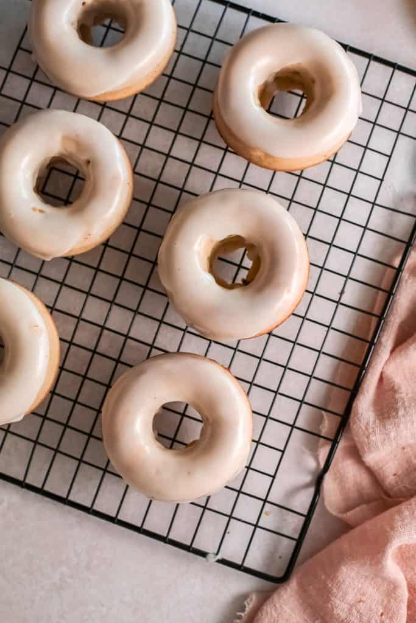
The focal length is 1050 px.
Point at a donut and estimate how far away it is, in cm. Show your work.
Position in the image: (226, 236)
Opposite edges: (215, 191), (253, 336)
Size in the image = √((253 - 215)² + (336 - 191)²) = 150 px
True size ≈ 7.8 cm
Depth = focal length · true size / size in the image = 1050 · 7.8 / 150 = 54.6 cm
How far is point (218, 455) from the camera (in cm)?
54.2
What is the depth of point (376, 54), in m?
0.601
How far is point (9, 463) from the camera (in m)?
0.582
